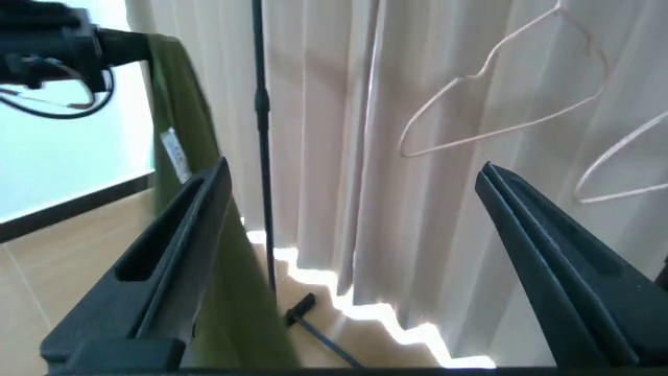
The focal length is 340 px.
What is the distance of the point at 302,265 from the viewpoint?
127.4 cm

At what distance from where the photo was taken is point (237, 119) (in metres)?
1.145

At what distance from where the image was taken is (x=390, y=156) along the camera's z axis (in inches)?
35.11

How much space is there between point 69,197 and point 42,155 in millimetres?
236

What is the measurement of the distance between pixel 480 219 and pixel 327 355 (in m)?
0.601

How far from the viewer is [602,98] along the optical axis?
610 mm

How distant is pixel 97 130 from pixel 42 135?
0.211 meters

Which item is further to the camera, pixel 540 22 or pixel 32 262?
pixel 32 262

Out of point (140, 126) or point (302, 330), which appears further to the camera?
point (140, 126)

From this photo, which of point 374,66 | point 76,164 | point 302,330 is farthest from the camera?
point 76,164

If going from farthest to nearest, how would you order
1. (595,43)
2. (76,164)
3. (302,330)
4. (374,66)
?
1. (76,164)
2. (302,330)
3. (374,66)
4. (595,43)

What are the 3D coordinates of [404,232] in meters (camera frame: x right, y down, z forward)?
(0.210, 0.131, 0.983)

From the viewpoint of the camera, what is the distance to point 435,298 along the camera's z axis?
1057 mm

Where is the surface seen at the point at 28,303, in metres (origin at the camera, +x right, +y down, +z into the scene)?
(-1.068, 0.409, 1.170)

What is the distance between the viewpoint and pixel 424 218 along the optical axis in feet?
2.982

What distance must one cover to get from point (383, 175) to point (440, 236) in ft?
0.747

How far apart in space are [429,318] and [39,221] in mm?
1712

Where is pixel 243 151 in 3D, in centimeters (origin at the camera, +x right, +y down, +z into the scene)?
(-31.6, -12.7, 121.3)

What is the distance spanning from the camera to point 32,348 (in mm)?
1035

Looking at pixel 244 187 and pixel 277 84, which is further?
pixel 244 187

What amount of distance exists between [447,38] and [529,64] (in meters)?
0.167

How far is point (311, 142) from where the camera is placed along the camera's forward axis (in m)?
0.987

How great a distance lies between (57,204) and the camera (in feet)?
5.071
